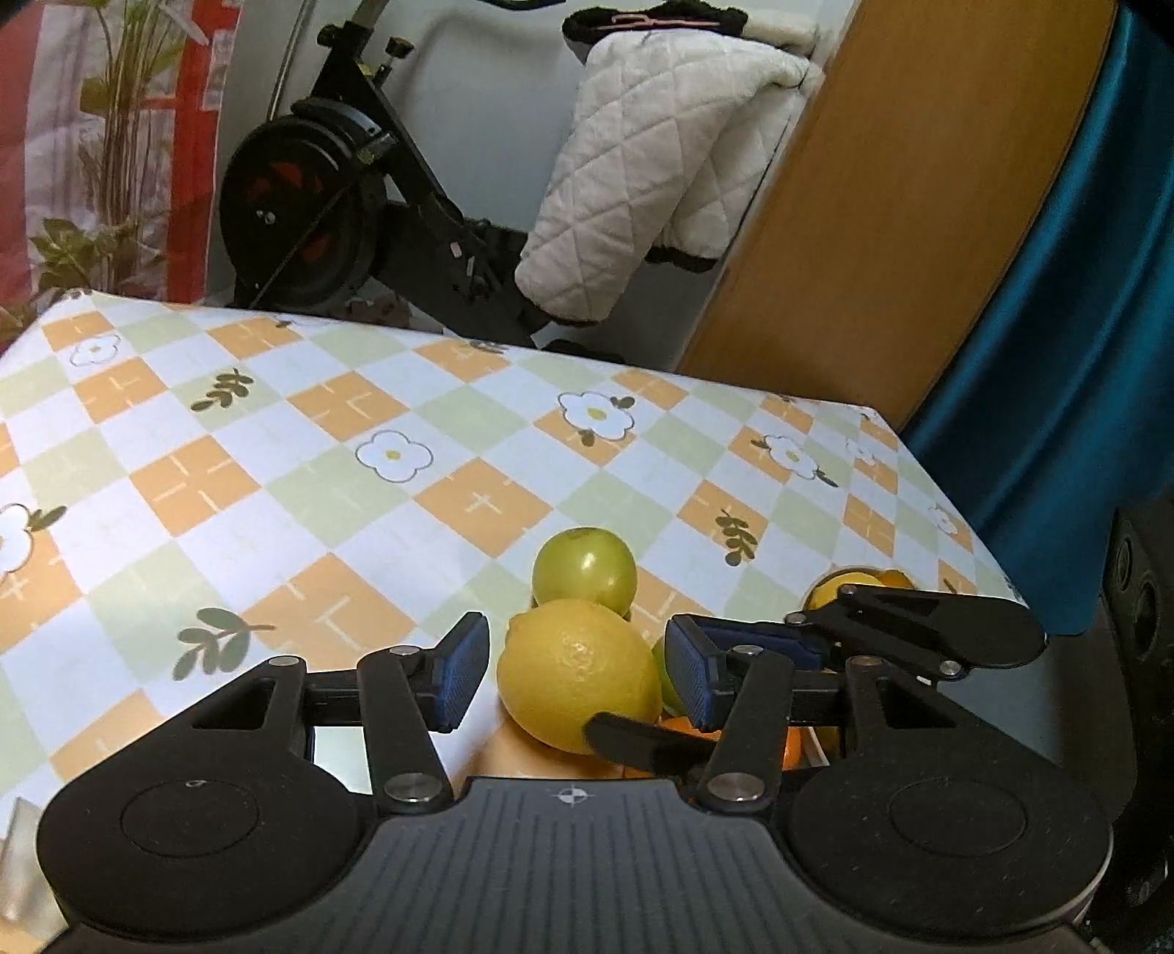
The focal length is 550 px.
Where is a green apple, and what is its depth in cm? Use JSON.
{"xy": [585, 571], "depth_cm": 22.6}
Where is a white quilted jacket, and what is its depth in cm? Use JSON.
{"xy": [646, 169], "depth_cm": 63.0}
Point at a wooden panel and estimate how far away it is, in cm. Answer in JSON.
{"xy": [902, 197], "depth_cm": 47.4}
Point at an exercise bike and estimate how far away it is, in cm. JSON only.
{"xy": [352, 197], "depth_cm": 89.7}
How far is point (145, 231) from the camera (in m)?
0.592
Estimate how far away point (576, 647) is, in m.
0.184
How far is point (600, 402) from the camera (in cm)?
40.2
